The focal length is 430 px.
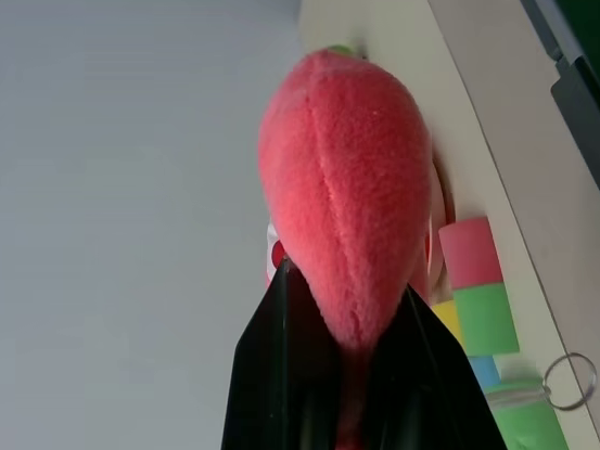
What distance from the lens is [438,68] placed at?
34.7cm

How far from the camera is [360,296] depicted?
0.06 meters

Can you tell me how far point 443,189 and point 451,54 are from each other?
0.340ft

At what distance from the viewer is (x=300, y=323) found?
6.2cm

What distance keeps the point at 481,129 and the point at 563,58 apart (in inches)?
6.23

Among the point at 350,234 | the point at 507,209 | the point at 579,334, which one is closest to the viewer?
the point at 350,234

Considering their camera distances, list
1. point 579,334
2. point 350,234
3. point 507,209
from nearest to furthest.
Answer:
point 350,234 < point 579,334 < point 507,209

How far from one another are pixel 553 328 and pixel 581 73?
0.16m

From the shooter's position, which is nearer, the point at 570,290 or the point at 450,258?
the point at 570,290

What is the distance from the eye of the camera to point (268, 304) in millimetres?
67

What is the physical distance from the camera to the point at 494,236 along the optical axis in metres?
0.29

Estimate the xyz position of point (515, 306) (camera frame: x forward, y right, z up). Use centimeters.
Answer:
(27.6, 13.9, -5.3)

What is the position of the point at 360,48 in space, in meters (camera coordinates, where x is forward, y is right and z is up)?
(0.523, 0.074, 0.216)

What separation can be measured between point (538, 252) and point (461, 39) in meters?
0.16

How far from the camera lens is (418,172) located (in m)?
0.06

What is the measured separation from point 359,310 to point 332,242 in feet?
0.03

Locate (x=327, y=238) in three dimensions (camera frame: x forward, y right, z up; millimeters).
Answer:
(61, 4, -2)

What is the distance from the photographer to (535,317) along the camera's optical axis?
0.847 feet

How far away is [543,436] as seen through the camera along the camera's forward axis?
24.3 centimetres

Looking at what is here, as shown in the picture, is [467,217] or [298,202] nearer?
[298,202]

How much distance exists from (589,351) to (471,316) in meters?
0.08

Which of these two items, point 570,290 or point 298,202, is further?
point 570,290

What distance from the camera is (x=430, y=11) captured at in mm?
350
